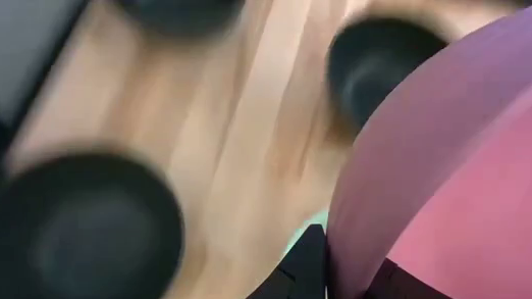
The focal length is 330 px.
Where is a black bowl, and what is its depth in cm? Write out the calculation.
Pixel: (381, 47)
Opposite edges: (333, 96), (410, 22)
Size in pixels = √((410 - 333)² + (96 - 22)²) = 107 px
Actual size ≈ 11.9 cm
Distance from the camera = focal length · actual size / size in pixels = 330 · 11.9 / 107 = 36.7 cm
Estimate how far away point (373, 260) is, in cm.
6.8
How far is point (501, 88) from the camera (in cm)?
6.0
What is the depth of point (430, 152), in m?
0.066
